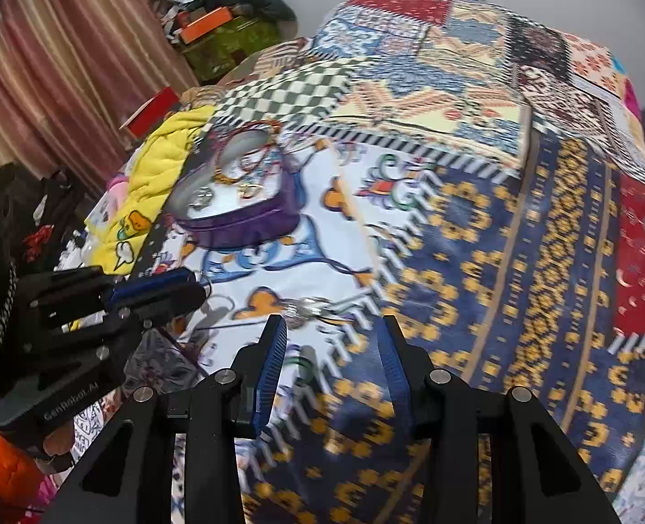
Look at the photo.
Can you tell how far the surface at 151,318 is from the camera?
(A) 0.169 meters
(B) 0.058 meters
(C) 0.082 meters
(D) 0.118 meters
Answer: D
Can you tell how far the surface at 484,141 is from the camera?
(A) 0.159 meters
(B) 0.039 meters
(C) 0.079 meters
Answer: A
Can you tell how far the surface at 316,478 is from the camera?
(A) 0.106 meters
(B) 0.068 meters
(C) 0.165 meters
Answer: A
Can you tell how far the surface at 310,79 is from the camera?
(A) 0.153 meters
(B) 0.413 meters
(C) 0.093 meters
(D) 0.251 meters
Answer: D
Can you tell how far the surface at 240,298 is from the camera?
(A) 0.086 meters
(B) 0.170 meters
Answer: B
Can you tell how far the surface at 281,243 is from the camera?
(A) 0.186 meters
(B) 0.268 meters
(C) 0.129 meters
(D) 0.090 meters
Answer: A
